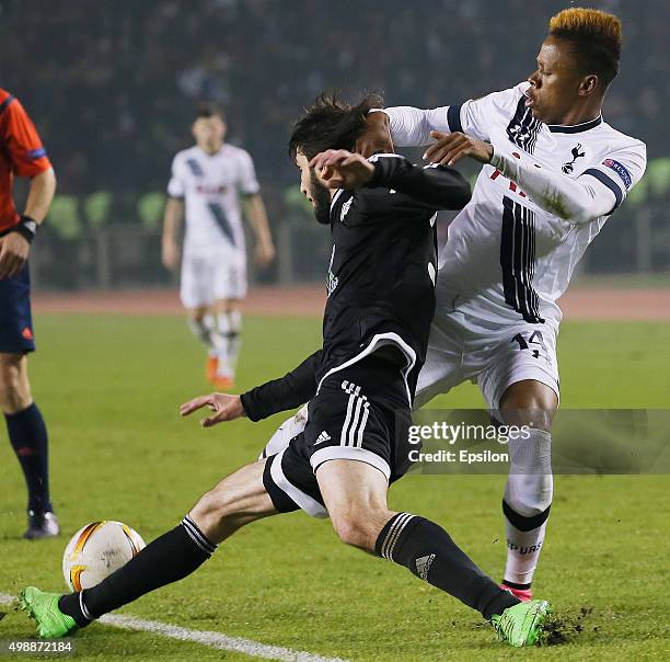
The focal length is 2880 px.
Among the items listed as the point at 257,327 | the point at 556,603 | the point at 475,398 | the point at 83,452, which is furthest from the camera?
the point at 257,327

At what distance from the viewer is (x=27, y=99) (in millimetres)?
64125

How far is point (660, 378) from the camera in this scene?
24.8m

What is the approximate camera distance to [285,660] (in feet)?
26.1

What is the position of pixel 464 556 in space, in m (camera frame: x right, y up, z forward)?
(0.34, -0.59, 7.60)

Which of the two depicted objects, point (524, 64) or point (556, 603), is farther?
point (524, 64)

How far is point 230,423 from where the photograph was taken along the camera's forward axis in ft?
68.9

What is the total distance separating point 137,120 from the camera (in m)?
64.7

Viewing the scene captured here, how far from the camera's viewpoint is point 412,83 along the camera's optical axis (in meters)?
64.3

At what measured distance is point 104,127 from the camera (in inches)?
2554

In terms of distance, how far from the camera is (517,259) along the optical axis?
9523mm

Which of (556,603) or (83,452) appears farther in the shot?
(83,452)

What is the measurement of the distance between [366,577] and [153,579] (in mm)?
2481

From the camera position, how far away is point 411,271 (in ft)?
26.4

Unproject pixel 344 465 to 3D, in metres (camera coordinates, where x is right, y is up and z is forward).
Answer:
(0.02, -0.35, 7.57)

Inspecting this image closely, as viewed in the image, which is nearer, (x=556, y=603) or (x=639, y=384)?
(x=556, y=603)

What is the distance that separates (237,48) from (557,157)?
5708 centimetres

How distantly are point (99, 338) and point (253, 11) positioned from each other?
3000 cm

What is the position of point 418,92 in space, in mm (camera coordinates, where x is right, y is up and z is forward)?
(1859, 5285, 64000)

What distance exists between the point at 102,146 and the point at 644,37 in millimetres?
12232

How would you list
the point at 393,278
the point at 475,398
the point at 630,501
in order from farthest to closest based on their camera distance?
the point at 475,398 → the point at 630,501 → the point at 393,278

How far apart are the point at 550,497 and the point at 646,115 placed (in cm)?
5374

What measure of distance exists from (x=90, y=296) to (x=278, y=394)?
47.9 m
